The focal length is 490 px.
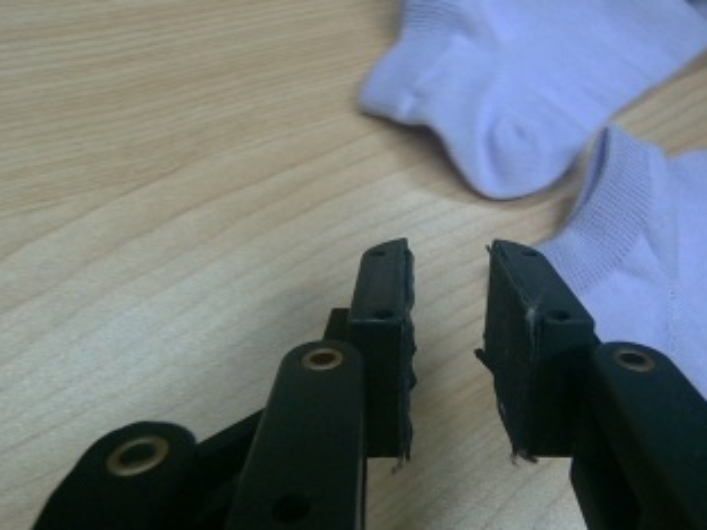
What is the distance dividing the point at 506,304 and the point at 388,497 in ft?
0.175

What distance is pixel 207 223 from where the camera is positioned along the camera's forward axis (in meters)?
0.135

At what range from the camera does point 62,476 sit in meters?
0.107

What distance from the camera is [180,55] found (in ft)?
0.527

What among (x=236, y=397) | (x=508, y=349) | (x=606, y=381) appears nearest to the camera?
(x=606, y=381)

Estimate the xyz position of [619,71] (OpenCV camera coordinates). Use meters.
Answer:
(0.101, -0.073, 0.176)

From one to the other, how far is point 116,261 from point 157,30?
8.4cm

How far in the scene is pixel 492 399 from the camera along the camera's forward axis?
0.120 metres

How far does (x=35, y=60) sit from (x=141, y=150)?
0.046m

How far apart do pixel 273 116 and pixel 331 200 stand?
3.4cm

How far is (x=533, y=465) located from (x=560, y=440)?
0.043 m

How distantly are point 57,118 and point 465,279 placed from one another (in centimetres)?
12.3

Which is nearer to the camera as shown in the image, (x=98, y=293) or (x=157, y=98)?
(x=98, y=293)

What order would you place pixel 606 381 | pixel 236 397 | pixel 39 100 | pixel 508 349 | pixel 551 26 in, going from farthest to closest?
pixel 551 26, pixel 39 100, pixel 236 397, pixel 508 349, pixel 606 381

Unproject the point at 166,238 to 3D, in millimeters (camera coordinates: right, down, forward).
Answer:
(-48, -7, 132)

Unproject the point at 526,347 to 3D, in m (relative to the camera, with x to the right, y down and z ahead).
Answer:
(0.028, 0.013, 0.076)

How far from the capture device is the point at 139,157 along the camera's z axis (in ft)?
0.468

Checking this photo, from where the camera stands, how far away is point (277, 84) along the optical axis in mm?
159

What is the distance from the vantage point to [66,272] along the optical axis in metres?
0.126

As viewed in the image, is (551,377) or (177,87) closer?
(551,377)

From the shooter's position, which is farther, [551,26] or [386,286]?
[551,26]

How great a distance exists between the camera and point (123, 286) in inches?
4.95

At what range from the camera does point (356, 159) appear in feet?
0.489
